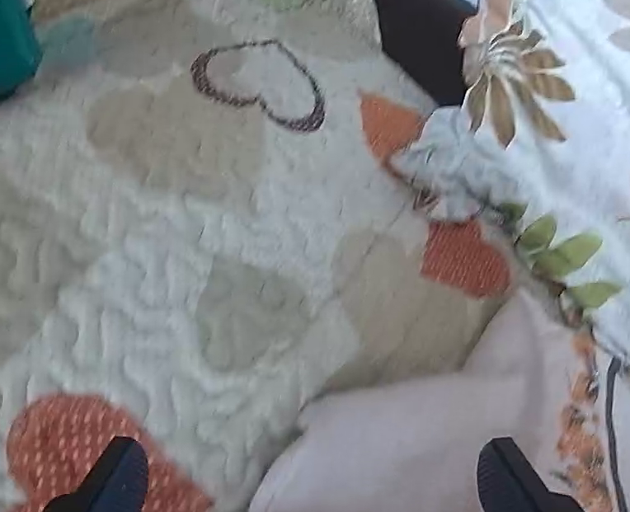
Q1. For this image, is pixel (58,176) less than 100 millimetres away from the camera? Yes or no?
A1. no

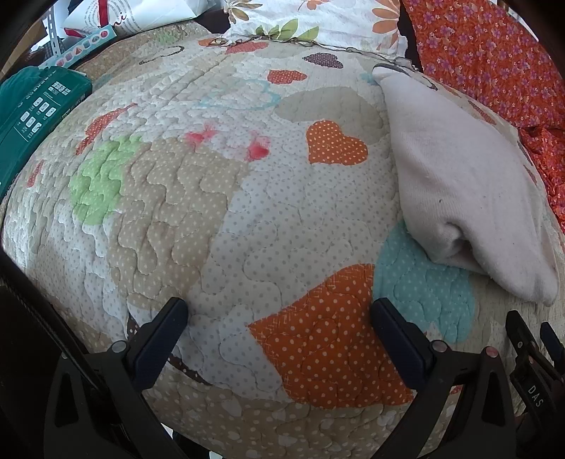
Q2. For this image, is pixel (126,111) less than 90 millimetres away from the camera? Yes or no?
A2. no

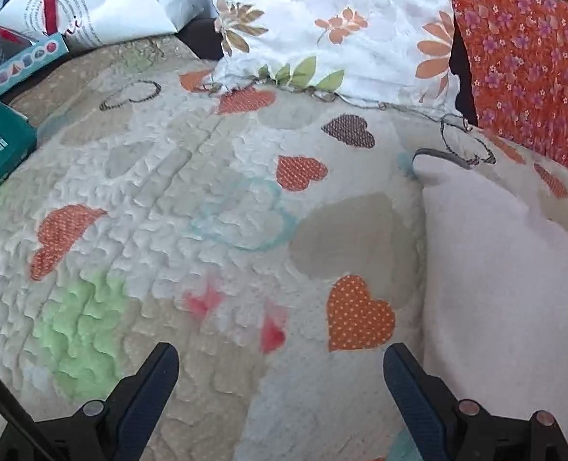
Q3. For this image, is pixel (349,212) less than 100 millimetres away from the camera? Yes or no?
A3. no

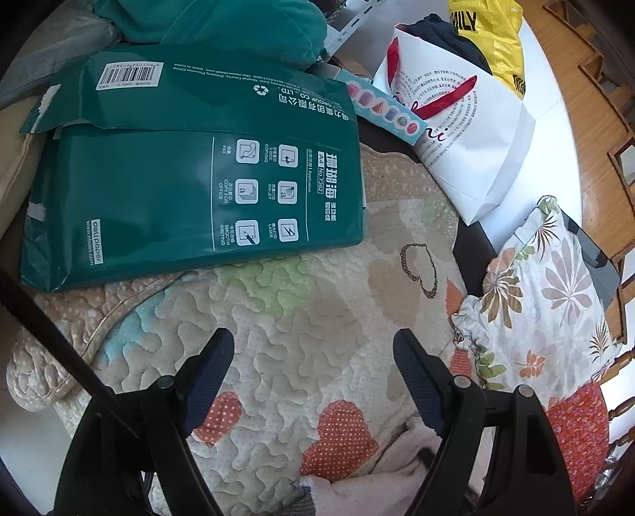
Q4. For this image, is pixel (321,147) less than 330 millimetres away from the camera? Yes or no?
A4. yes

